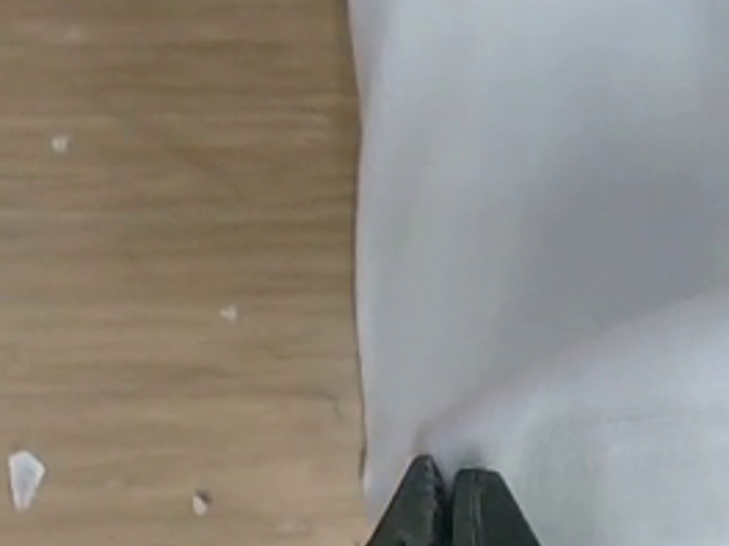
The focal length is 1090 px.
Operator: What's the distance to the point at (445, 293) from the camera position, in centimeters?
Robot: Around 28.6 cm.
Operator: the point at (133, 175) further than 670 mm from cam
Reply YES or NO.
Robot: NO.
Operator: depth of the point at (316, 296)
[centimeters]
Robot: Around 29.2 cm.
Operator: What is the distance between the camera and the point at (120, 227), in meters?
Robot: Around 0.287 m.
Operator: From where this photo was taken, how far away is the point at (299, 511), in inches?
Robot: Around 11.9 in.
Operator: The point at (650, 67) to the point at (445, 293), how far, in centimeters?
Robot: Around 7.9 cm.
